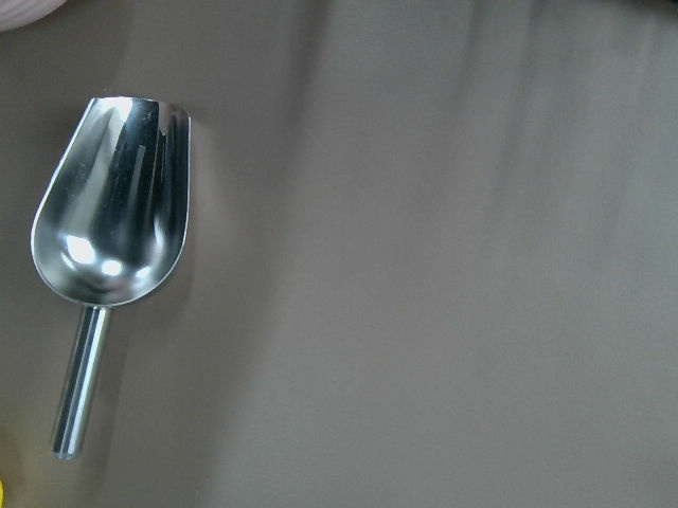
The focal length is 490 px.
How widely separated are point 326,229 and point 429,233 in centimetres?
7.3

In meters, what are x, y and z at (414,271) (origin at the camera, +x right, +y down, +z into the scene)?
(0.052, 0.013, 0.346)

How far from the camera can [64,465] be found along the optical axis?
0.349 metres

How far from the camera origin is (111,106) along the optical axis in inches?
12.39

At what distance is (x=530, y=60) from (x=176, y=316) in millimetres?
308

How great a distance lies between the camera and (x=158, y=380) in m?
0.349

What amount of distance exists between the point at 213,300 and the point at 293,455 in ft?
0.409

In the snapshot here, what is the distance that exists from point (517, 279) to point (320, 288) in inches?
5.47

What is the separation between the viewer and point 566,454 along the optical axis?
34.6 centimetres

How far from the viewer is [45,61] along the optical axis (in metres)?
0.347

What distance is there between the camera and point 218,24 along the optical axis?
0.345 metres

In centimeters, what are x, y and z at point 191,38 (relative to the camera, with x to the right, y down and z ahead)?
(-10.5, -15.1, 34.5)

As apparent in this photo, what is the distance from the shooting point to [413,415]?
0.347 m

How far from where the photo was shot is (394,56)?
13.53 inches

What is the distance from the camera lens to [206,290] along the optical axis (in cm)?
34.8

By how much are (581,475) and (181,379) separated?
0.291 meters

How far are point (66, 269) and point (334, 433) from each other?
20.7 cm

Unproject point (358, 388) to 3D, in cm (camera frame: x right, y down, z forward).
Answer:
(1.3, 9.7, 34.7)
